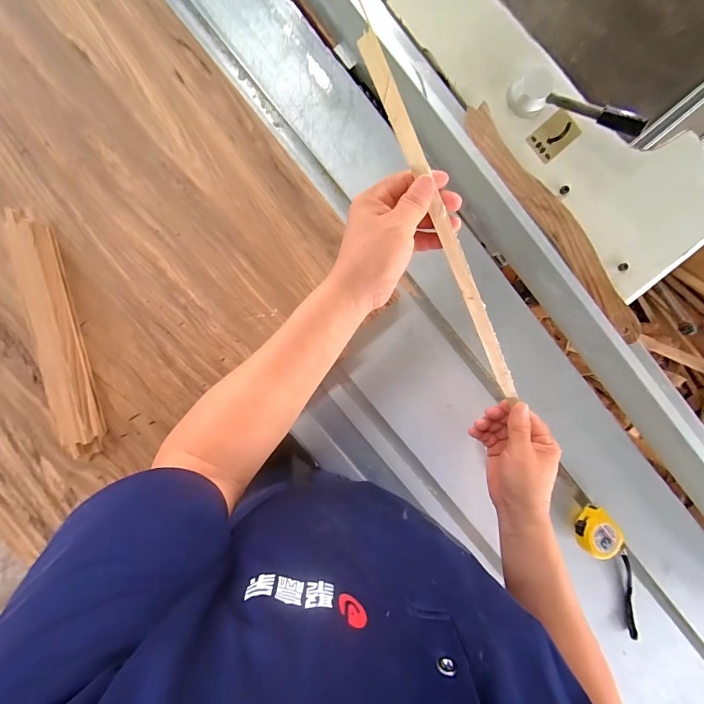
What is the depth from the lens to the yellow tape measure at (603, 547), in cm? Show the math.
Edge pixels: (574, 519), (639, 636)
Physical size across the line of sight ≈ 19.5 cm
Apparent size = √((639 − 574)² + (636 − 519)²) = 134 px
Focal length ≈ 360 px
Depth = focal length × physical size ÷ apparent size = 360 × 19.5 ÷ 134 = 52.4 cm
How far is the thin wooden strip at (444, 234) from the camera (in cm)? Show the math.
Edge pixels: (364, 35), (514, 400)
Physical size across the line of sight ≈ 38.3 cm
Apparent size = √((514 − 364)² + (400 − 35)²) = 395 px
Depth = focal length × physical size ÷ apparent size = 360 × 38.3 ÷ 395 = 34.9 cm
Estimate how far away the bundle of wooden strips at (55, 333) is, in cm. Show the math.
Edge pixels: (24, 213), (87, 455)
Physical size across the line of sight ≈ 31.4 cm
Apparent size = √((87 − 24)² + (455 − 213)²) = 250 px
Depth = focal length × physical size ÷ apparent size = 360 × 31.4 ÷ 250 = 45.2 cm
